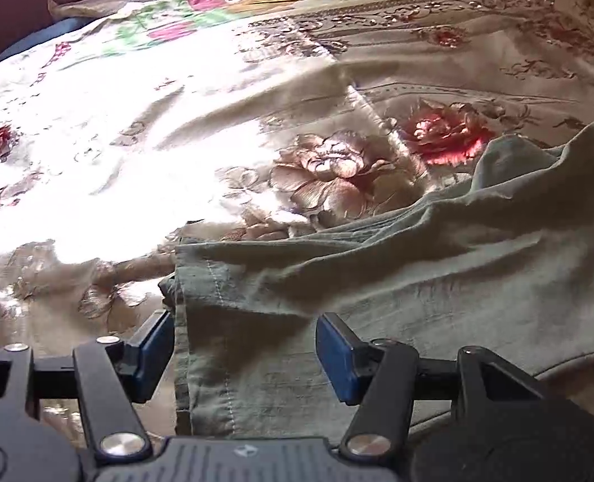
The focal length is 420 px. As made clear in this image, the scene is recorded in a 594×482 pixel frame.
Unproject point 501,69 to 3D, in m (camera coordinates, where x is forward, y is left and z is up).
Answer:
(0.495, -0.289, 0.229)

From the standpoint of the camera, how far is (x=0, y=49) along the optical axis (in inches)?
54.31

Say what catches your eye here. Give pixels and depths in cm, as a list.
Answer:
- bedspread [141, 146]: 40.5 cm

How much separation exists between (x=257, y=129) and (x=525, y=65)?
40.9cm

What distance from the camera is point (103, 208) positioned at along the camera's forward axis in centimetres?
33.7

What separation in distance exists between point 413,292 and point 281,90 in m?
0.336

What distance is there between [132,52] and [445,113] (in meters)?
0.559

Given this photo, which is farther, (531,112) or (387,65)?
(387,65)

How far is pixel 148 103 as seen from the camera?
18.03 inches

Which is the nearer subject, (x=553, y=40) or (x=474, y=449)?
(x=474, y=449)

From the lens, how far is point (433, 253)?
202 millimetres

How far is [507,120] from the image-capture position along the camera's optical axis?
388mm

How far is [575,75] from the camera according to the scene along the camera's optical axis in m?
0.486

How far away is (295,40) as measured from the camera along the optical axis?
1.846 ft

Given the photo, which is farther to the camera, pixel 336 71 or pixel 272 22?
pixel 272 22

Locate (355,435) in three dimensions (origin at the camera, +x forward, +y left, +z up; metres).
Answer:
(0.066, -0.011, -0.033)

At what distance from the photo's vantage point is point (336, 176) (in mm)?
351

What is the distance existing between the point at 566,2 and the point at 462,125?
0.598m
